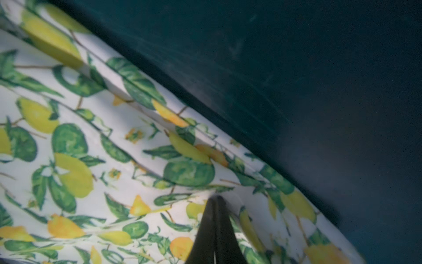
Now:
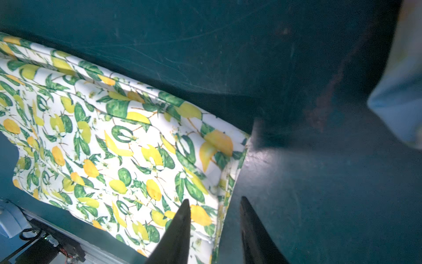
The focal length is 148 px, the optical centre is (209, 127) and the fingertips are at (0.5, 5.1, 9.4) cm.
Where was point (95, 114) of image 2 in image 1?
[127, 169]
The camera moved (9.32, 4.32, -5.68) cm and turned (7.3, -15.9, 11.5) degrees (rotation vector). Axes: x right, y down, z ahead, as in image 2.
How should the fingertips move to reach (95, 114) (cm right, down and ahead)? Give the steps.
In image 1: (127, 169)
Lens distortion: small
Corrected for the turn = (127, 169) rotated by (-7.3, 15.9, -11.5) degrees = (183, 196)
Disparity in x = 183 - 95 = 88 px
Pixels from centre = 183 - 209 = -26 px
Depth = (focal length · move right - pixels from centre · move ahead) / disparity = (148 · 9.32 - (-26) · (-5.68)) / 88 = (1379.36 - 147.68) / 88 = 1231.68 / 88 = 14.0 cm
Right of the camera = (x - centre x) · depth / focal length = (95 - 209) · 14.0 / 148 = -10.8 cm
Down from the camera = (y - centre y) · depth / focal length = (114 - 127) · 14.0 / 148 = -1.2 cm
Offset = (right, down, depth) - fingertips = (-10.8, -1.2, 14.0) - (0.5, 5.1, 9.4) = (-11.3, -6.3, 4.6) cm
If I closed now, would that point be between the fingertips? no
